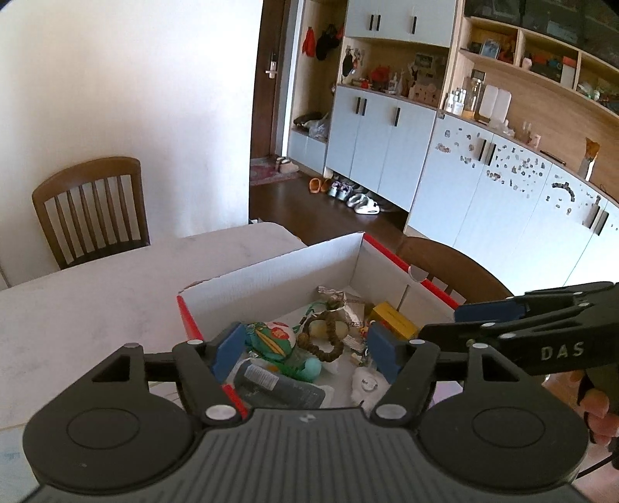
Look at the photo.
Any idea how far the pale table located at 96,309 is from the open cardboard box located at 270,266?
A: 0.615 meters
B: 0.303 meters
B: 0.303 meters
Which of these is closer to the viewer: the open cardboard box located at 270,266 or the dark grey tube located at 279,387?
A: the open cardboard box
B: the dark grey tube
B: the dark grey tube
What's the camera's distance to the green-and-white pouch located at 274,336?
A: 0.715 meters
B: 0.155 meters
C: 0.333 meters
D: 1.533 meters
C: 0.333 meters
